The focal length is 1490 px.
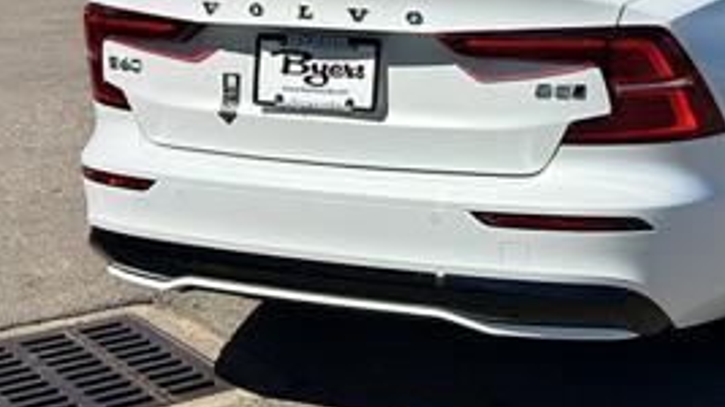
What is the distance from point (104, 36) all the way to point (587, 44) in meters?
1.38

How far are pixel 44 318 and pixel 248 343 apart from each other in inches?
27.5

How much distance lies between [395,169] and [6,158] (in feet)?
11.9

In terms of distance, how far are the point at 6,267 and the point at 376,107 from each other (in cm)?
220

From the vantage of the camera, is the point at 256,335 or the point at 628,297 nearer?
the point at 628,297

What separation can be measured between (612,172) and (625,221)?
117 mm

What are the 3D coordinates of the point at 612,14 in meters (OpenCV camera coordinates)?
(0.55, -0.42, 3.25)

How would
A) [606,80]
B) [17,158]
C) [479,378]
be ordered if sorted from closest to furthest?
[606,80] → [479,378] → [17,158]

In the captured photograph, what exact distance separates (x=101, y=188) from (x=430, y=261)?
988 mm

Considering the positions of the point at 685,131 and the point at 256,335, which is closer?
the point at 685,131

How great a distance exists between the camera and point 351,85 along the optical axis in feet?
11.5

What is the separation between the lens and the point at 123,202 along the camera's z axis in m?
3.89

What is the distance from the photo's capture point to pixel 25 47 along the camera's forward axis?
31.7 ft

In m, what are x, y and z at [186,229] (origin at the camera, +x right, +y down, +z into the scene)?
(-0.43, 0.06, 3.76)

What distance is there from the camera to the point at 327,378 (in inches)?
165

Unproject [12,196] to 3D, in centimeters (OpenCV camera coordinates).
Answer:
(-138, -3, 612)

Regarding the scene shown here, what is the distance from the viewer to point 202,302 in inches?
192

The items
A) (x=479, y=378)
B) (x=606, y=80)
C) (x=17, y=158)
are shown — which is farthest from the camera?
(x=17, y=158)

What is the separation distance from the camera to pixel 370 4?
3431mm

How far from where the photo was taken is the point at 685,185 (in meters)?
3.32

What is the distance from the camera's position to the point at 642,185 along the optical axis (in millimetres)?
3284

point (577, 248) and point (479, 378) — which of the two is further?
point (479, 378)

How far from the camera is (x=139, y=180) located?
3.84 m
